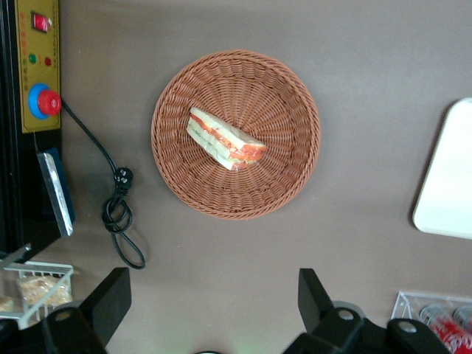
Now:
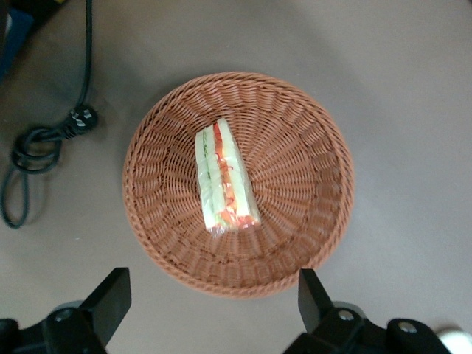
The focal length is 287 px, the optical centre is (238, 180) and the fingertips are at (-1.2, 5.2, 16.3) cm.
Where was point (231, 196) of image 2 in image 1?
[228, 143]
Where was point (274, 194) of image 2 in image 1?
[264, 130]
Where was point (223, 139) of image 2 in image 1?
[201, 118]
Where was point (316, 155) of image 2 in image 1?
[280, 90]
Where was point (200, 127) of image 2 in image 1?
[185, 124]
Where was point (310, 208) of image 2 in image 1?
[293, 129]
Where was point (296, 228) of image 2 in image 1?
[290, 148]
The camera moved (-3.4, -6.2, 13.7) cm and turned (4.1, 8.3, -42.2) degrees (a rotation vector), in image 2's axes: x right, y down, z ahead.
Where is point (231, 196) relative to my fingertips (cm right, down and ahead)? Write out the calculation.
Same point in image 1: (228, 143)
Lens distortion: small
Without the rotation = (228, 143) rotated by (-4.1, -8.3, 42.2) degrees = (210, 150)
Shift in y = 150 - 196 = -46 px
Pixels from centre = 150 - 180 = -30 px
Depth = (focal length × move down - pixels from centre × move ahead) / shift = (287 × (-6.2) - (-30) × 13.7) / (-46) = (-1779.4 - (-411)) / (-46) = -1368.4 / (-46) = 29.7 cm
Right of the camera = (x - centre x) × depth / focal length = (231 - 238) × 29.7 / 287 = -0.7 cm
Down from the camera = (y - centre y) × depth / focal length = (196 - 180) × 29.7 / 287 = 1.7 cm
Offset = (right, down, depth) - fingertips = (-0.7, 1.7, 29.7) - (-1.2, 5.2, 16.3) = (0.5, -3.5, 13.4) cm
Is that point where the fingertips would close? no
